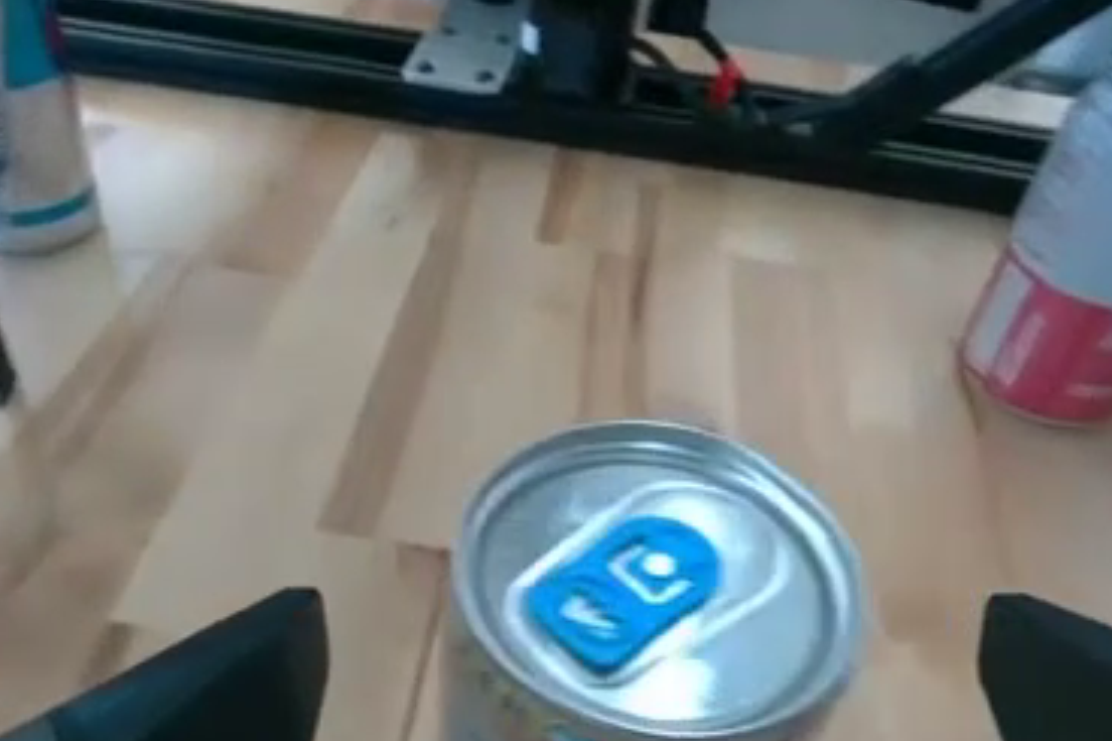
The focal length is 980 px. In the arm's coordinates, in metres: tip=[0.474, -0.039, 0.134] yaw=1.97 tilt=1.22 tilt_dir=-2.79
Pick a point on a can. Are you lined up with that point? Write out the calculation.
Can: pixel (651, 669)
Where the gripper would land if lowered vertically: (652, 653)
Gap right in the picture ~ 0.000 m
Gap up in the picture ~ -0.001 m
Picture right, in the arm's axes = (cos(yaw), sin(yaw)) = (cos(1.97), sin(1.97)) = (-0.389, 0.921)
Picture up, in the arm's axes = (-sin(yaw), cos(yaw)) = (-0.921, -0.389)
Move = gap right * picture right + gap up * picture up = 0.000 * (-0.389, 0.921) + (-0.001) * (-0.921, -0.389) = (0.001, 0.000) m
Goal = tip + move = (0.474, -0.039) + (0.001, 0.000) = (0.475, -0.039) m
Distance to move = sqrt(0.001**2 + 0.000**2) = 0.001 m
Lined up (within 0.02 m)? 0.001 < 0.02, so yes
